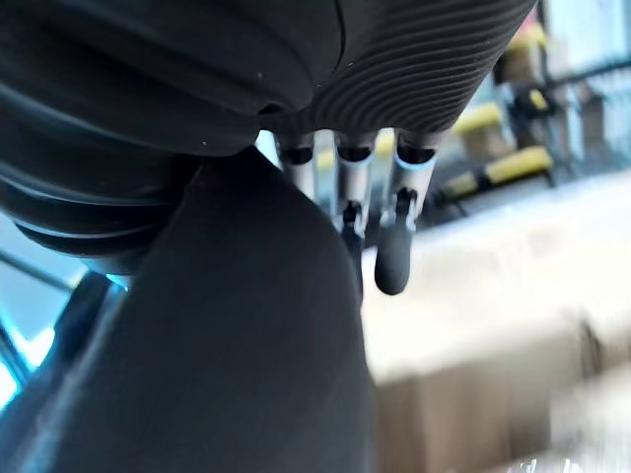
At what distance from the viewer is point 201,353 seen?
0.176ft

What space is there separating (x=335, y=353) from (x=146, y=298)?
1.70 inches

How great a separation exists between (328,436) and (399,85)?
0.079 meters

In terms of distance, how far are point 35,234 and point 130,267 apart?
0.019m

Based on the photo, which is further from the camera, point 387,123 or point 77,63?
point 387,123

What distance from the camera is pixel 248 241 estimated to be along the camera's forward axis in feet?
0.223

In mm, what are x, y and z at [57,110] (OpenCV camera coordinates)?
(-34, -19, 40)

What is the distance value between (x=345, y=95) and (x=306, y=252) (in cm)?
3.9

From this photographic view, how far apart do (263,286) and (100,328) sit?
1.23 inches

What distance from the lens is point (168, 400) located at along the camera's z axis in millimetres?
48

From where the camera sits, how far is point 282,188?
0.079 metres

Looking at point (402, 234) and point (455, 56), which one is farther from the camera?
point (402, 234)

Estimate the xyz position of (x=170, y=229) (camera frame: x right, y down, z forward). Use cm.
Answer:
(-2.9, -0.4, 6.2)

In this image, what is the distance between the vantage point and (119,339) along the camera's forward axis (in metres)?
0.051

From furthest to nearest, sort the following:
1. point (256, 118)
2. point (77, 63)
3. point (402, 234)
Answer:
point (402, 234)
point (256, 118)
point (77, 63)

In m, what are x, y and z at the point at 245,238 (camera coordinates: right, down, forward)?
(-0.014, -0.002, 0.068)

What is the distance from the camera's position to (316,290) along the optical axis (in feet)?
0.242

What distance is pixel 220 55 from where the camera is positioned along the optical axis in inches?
1.71

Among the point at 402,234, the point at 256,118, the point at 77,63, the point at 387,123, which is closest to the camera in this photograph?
the point at 77,63

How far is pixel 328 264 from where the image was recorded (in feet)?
0.260

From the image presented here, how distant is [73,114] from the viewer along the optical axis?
4.1cm

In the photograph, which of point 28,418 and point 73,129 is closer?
point 73,129

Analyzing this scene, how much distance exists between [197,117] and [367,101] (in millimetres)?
43
